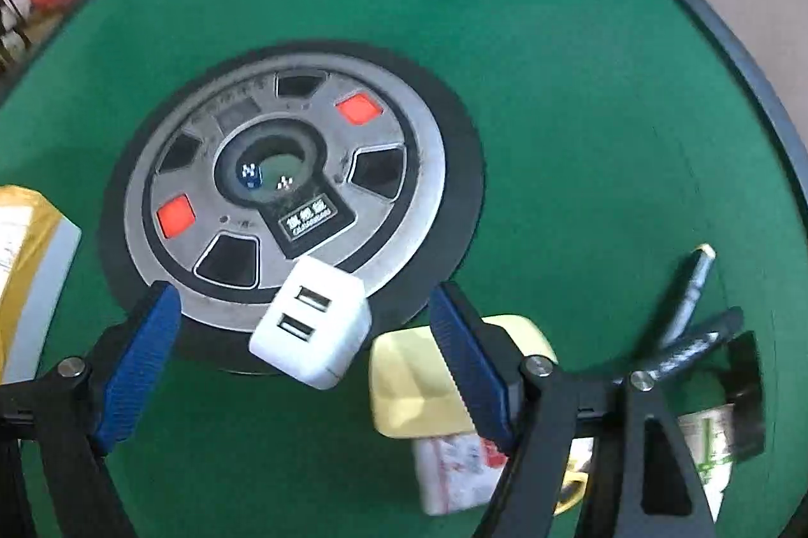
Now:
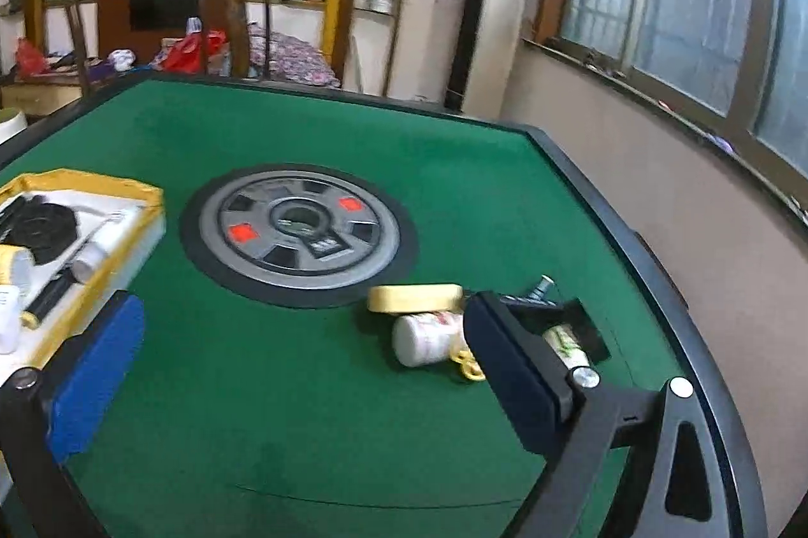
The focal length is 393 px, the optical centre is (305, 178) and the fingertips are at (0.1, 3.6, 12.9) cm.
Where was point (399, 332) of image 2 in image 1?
[418, 469]
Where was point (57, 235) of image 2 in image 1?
out of view
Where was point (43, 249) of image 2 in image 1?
out of view
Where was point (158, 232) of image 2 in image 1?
[71, 241]
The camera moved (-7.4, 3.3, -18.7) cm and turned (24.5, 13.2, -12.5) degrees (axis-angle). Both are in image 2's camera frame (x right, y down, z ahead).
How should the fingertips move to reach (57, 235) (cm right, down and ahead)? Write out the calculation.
Same point in image 1: out of view, so can't triangulate
Depth ~ 28.4 cm
Right of the camera ~ -21.1 cm
Down from the camera ~ 4.8 cm
Offset = (right, down, depth) - fingertips = (-21.1, 4.8, 28.4) - (0.1, 3.6, 12.9) = (-21.2, 1.2, 15.5) cm
Between the fingers? no
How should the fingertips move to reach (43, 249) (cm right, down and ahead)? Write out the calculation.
Same point in image 1: out of view, so can't triangulate
Depth ~ 27.0 cm
Right of the camera ~ -21.7 cm
Down from the camera ~ 6.0 cm
Offset = (right, down, depth) - fingertips = (-21.7, 6.0, 27.0) - (0.1, 3.6, 12.9) = (-21.8, 2.4, 14.1) cm
Between the fingers? no
